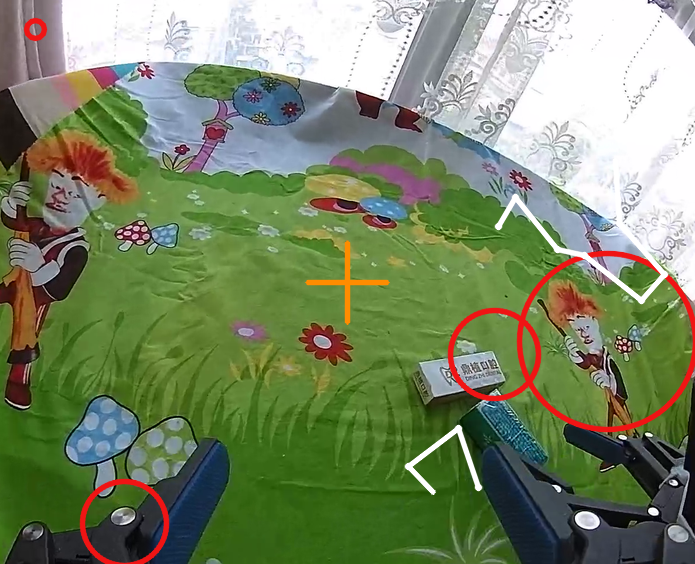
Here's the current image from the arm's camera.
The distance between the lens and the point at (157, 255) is 27.8 cm.
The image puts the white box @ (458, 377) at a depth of 25.8 cm.
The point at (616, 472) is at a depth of 25.6 cm.
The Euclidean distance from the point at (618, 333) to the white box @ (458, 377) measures 34.3 cm.
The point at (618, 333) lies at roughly 41.1 cm from the camera.
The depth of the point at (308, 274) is 30.8 cm.
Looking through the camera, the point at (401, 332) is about 29.4 cm away.
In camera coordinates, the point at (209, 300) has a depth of 26.2 cm.
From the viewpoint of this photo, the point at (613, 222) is 59.0 cm away.
